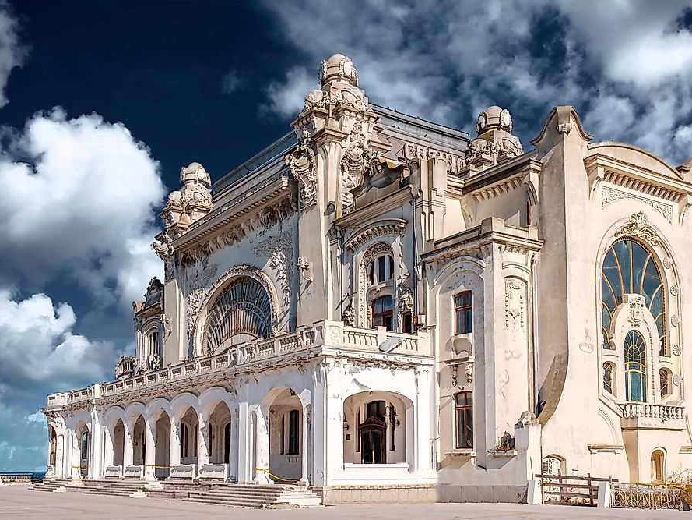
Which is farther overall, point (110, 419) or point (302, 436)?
point (110, 419)

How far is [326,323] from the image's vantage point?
33410 millimetres

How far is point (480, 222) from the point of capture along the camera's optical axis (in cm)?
3691

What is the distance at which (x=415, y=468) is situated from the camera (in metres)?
34.4

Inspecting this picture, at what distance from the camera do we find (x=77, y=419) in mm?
56197

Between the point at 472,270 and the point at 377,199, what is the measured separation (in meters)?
6.62

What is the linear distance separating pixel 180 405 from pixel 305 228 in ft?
32.5

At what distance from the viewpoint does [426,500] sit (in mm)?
34019

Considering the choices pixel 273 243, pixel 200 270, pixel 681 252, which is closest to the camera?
pixel 681 252

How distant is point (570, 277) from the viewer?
3418cm

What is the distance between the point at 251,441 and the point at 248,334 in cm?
1402

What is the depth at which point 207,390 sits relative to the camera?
4109cm

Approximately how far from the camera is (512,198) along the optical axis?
37096 mm

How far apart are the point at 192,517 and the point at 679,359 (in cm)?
2135

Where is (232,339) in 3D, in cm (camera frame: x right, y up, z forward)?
(-624, -436, 5225)

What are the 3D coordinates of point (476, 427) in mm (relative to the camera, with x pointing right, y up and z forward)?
(4666, -5972, 33917)

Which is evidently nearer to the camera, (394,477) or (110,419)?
(394,477)

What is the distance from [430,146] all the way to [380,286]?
42.7 feet

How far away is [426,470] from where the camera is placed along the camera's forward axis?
114ft

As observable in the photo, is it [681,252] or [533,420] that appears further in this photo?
[681,252]

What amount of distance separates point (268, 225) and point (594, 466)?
21.9 m

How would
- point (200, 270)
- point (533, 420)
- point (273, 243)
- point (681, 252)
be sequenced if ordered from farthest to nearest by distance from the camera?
point (200, 270) → point (273, 243) → point (681, 252) → point (533, 420)

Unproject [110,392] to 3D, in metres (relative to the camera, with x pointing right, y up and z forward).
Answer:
(-12.86, -7.21, 51.90)
